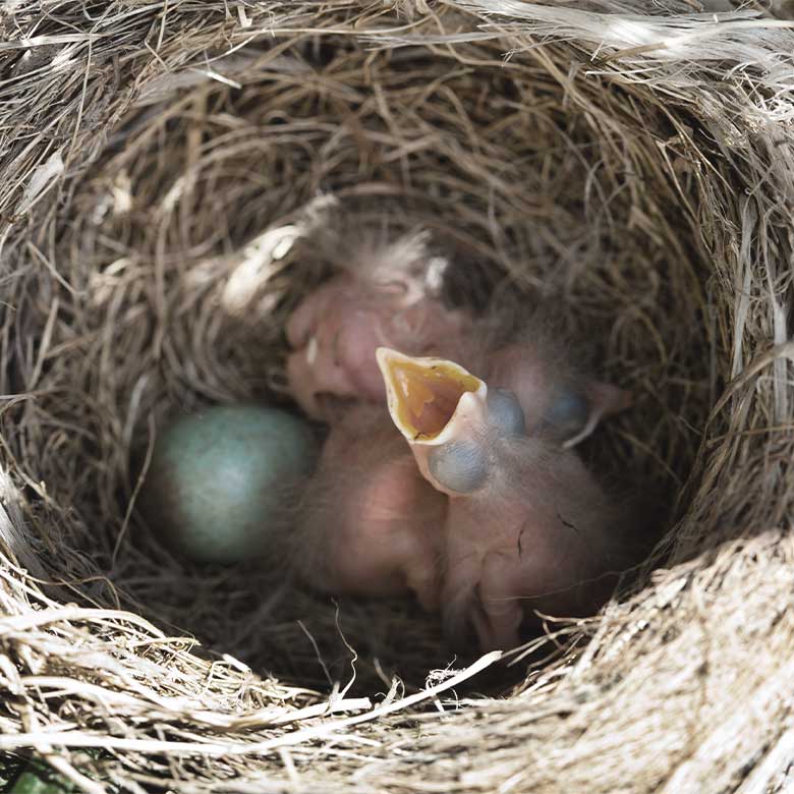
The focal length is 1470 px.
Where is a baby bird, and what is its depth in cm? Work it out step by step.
Position in the image: (505, 499)
Edge pixels: (434, 358), (566, 615)
Apparent span = sqrt((566 - 434)^2 + (615 - 358)^2) = 289 px
Physical span ≈ 3.5 cm
Depth = focal length * physical span / apparent span = 1470 * 3.5 / 289 = 17.8 cm
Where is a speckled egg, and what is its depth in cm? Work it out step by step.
Position in the image: (224, 480)
Edge pixels: (157, 533), (299, 419)
Apparent span = sqrt((299 - 157)^2 + (533 - 419)^2) = 182 px
Physical span ≈ 2.5 cm
Depth = focal length * physical span / apparent span = 1470 * 2.5 / 182 = 20.2 cm
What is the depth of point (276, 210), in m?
0.218
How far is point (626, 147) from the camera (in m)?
0.190
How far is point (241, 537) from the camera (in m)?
0.200
